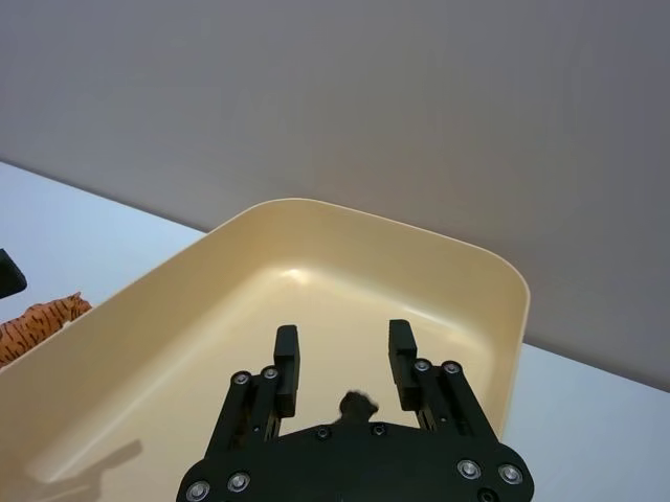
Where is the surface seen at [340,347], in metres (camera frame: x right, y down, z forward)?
(0.005, 0.080, 0.342)

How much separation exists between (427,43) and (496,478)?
253 millimetres

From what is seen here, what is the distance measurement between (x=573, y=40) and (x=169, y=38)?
323 millimetres

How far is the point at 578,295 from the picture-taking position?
309 mm

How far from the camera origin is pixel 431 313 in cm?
36.1

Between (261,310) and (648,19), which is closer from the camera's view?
(648,19)

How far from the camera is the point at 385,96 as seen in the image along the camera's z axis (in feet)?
0.979

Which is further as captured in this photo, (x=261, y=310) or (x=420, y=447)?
(x=261, y=310)

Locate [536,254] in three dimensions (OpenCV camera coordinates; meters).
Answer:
(0.152, 0.002, 0.308)

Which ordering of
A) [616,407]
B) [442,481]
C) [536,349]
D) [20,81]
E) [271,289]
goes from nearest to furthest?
[442,481] < [616,407] < [536,349] < [271,289] < [20,81]

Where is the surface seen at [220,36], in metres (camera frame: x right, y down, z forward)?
(-0.094, -0.179, 0.339)

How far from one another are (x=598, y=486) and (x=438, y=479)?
0.227m

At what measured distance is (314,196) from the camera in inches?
15.28

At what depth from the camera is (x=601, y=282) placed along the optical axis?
29.4 centimetres

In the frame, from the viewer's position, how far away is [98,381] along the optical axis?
0.911ft

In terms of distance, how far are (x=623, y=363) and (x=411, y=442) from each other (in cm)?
29.8

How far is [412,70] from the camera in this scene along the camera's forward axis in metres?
0.279

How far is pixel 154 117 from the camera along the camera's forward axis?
1.428 ft

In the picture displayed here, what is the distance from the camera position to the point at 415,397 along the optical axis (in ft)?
0.476

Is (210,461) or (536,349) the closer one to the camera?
(210,461)

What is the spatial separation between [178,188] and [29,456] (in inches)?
12.19

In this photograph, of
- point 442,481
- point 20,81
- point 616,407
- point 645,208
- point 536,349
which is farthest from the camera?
point 20,81

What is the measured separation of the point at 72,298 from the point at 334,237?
0.716ft
